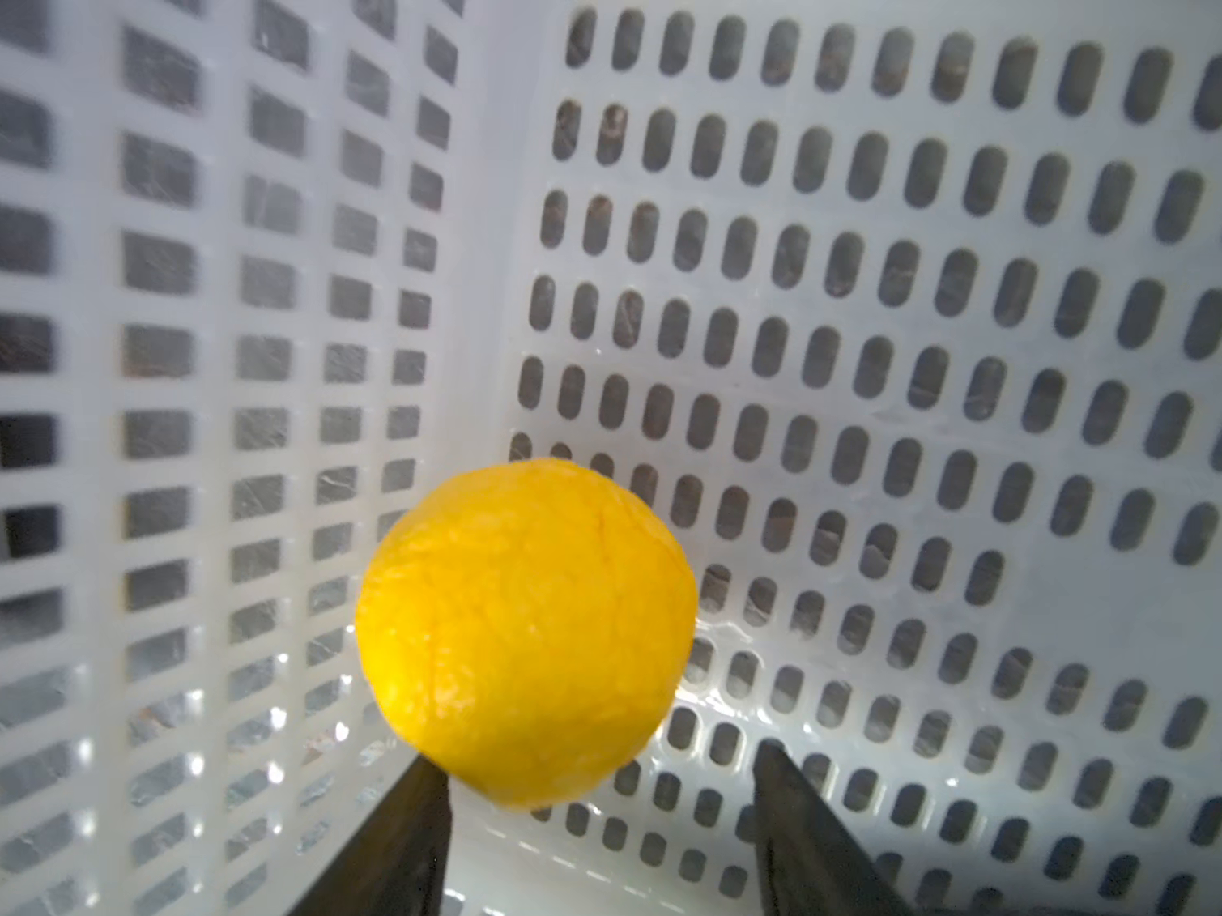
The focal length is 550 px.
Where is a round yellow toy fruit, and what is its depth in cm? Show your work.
Pixel: (529, 598)
Opposite edges: (390, 533), (663, 715)
Size in the image = sqrt((663 - 390)^2 + (715 - 533)^2) = 328 px
Physical size: about 5.2 cm
Distance from the camera = focal length * physical size / size in the image = 550 * 5.2 / 328 = 8.7 cm
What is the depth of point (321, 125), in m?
0.085
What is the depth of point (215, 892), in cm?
10.1
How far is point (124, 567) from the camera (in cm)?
7.6
